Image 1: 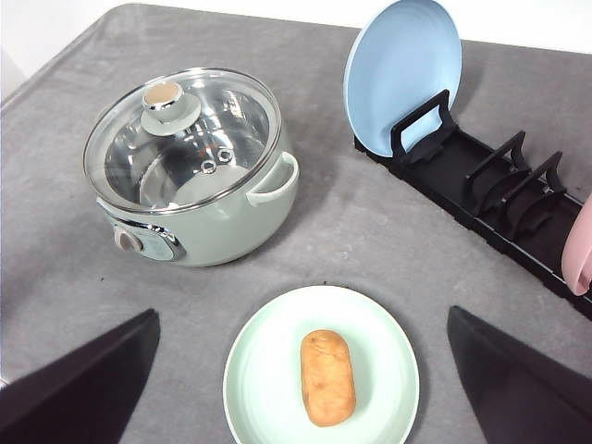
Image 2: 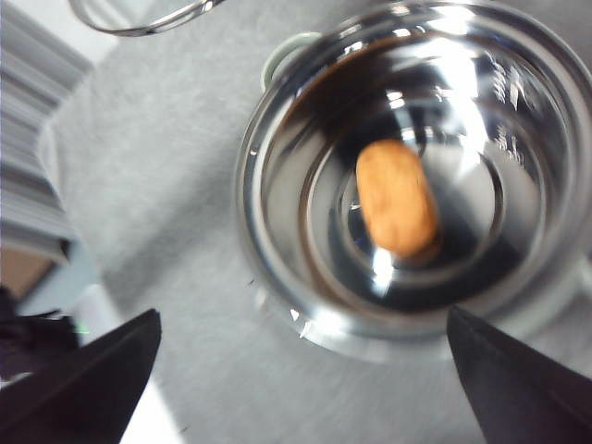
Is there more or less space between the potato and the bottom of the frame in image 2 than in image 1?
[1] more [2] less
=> 1
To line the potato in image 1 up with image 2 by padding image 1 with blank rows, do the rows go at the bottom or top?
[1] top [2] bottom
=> 2
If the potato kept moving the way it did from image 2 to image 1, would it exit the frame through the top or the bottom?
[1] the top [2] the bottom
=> 2
